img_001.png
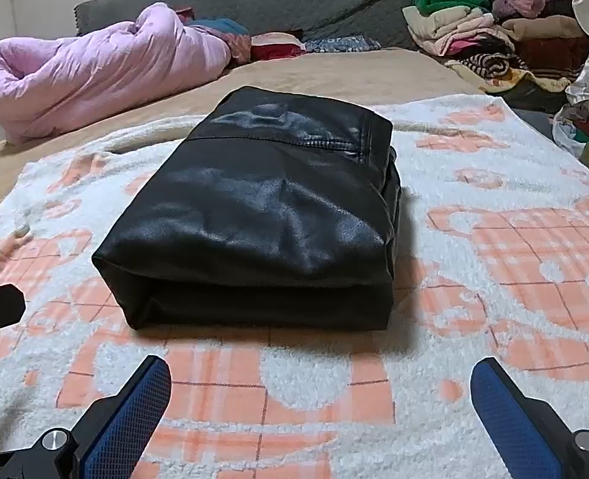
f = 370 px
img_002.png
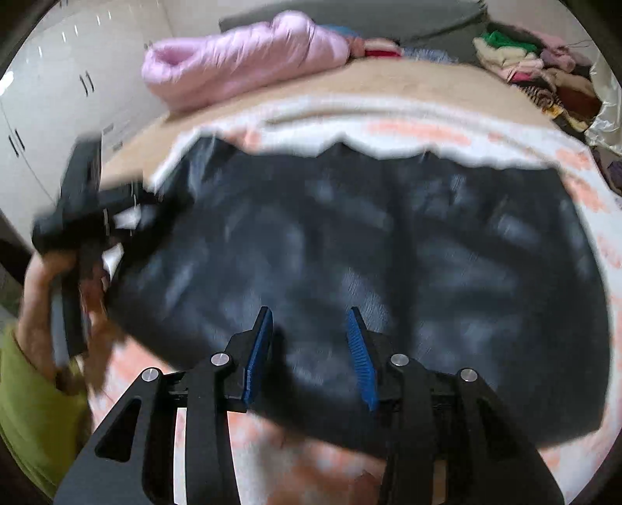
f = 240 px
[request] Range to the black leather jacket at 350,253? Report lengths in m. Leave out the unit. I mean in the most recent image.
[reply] 0.165
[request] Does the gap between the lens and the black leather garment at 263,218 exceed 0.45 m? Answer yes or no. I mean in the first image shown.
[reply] no
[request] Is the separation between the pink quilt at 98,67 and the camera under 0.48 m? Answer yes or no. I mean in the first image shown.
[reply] no
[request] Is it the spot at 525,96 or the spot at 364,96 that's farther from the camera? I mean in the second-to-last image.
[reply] spot at 525,96
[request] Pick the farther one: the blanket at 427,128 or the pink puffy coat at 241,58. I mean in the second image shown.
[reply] pink puffy coat
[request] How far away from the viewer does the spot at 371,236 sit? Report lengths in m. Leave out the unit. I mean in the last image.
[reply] 0.171
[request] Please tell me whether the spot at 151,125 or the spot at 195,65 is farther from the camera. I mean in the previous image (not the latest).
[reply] spot at 195,65
